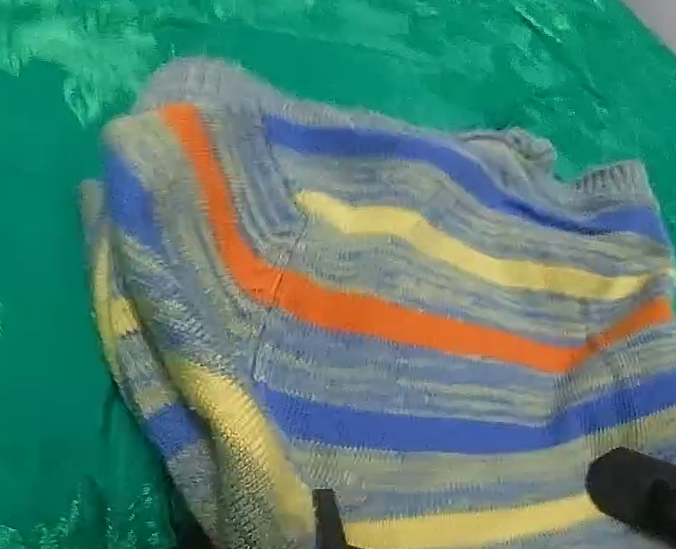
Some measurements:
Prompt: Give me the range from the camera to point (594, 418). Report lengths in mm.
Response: 141 millimeters

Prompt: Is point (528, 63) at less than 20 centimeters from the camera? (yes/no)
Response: no

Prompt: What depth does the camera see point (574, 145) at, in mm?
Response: 264 millimeters

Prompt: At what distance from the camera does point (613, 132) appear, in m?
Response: 0.303 meters

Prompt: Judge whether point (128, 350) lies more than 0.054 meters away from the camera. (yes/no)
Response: yes

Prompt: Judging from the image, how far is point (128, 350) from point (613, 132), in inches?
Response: 12.1 inches

